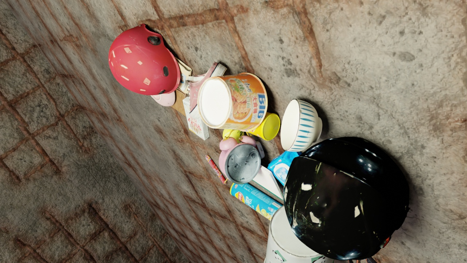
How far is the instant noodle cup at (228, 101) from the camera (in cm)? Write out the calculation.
Edges: (197, 102), (267, 101)
Real size ≈ 17.1 cm
Size in pixels = √((267 - 197)² + (102 - 101)²) = 70 px
Focal length ≈ 330 px
Distance = focal length × real size / size in pixels = 330 × 17.1 / 70 = 80.6 cm
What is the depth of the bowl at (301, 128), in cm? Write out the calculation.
Edges: (297, 99), (297, 152)
Real size ≈ 11.7 cm
Size in pixels = 152 - 99 = 53 px
Distance = focal length × real size / size in pixels = 330 × 11.7 / 53 = 72.8 cm
